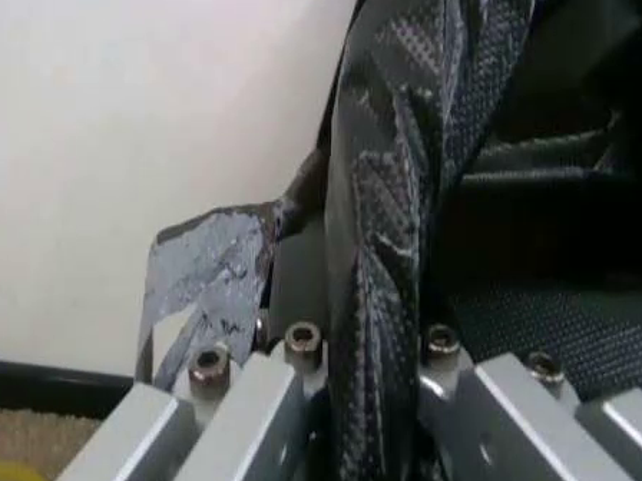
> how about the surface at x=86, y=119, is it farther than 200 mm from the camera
Yes
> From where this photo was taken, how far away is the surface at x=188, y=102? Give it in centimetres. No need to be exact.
38 cm
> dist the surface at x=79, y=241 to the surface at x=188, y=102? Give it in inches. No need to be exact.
6 in
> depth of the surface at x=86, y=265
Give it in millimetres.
427 mm
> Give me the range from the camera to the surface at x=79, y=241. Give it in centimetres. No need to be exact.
41 cm
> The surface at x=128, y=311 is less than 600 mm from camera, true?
Yes
